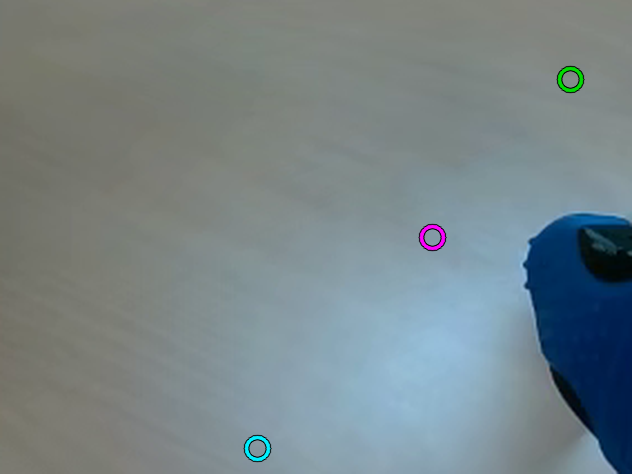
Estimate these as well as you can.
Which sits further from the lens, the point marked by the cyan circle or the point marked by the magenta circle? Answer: the point marked by the magenta circle
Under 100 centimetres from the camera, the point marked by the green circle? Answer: yep
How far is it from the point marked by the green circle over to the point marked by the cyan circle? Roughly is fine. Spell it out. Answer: twenty-two centimetres
